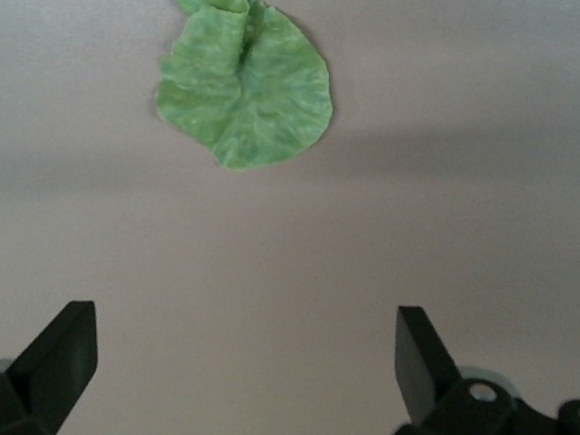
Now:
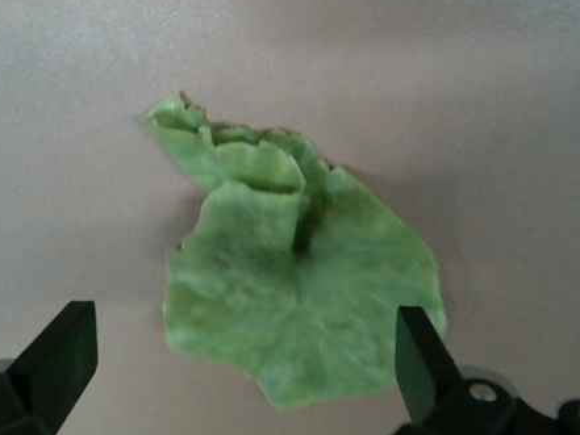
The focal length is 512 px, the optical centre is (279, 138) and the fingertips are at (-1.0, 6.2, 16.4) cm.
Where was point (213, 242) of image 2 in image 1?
[190, 48]
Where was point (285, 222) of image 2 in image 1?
[236, 31]
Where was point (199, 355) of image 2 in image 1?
[177, 124]
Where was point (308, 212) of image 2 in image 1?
[251, 37]
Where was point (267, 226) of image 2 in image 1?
[225, 35]
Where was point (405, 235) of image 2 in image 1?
[309, 50]
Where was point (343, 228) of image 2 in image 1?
[272, 42]
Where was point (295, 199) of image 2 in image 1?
[243, 16]
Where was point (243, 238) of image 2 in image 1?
[210, 44]
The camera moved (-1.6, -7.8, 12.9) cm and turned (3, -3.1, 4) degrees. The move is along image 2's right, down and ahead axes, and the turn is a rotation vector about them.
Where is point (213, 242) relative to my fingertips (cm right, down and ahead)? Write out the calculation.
Same point in image 1: (190, 48)
Lens distortion: small
With the camera's turn undone = (190, 48) rotated by (-3, 3.1, -4) degrees = (214, 81)
Shift in y = 81 - 242 = -161 px
Pixels from centre = 81 - 138 = -57 px
Depth = (focal length * move down - pixels from centre * move ahead) / shift = (512 * (-7.8) - (-57) * 12.9) / (-161) = (-3993.6 - (-735.3)) / (-161) = -3258.3 / (-161) = 20.2 cm
Right of the camera = (x - centre x) * depth / focal length = (213 - 279) * 20.2 / 512 = -2.6 cm
Down from the camera = (y - centre y) * depth / focal length = (242 - 138) * 20.2 / 512 = 4.1 cm
From the fingertips = (right, down, depth) - fingertips = (-2.6, 4.1, 20.2) - (-1.0, 6.2, 16.4) = (-1.6, -2.1, 3.8) cm
Between the fingers? no
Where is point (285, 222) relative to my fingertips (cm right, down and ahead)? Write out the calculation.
Same point in image 1: (236, 31)
Lens distortion: small
With the camera's turn undone = (236, 31) rotated by (-3, 3.1, -4) degrees = (258, 61)
Shift in y = 61 - 222 = -161 px
Pixels from centre = 61 - 138 = -77 px
Depth = (focal length * move down - pixels from centre * move ahead) / shift = (512 * (-7.8) - (-77) * 12.9) / (-161) = (-3993.6 - (-993.3)) / (-161) = -3000.3 / (-161) = 18.6 cm
Right of the camera = (x - centre x) * depth / focal length = (285 - 279) * 18.6 / 512 = 0.2 cm
Down from the camera = (y - centre y) * depth / focal length = (222 - 138) * 18.6 / 512 = 3.1 cm
From the fingertips = (right, down, depth) - fingertips = (0.2, 3.1, 18.6) - (-1.0, 6.2, 16.4) = (1.2, -3.1, 2.2) cm
Between the fingers? no
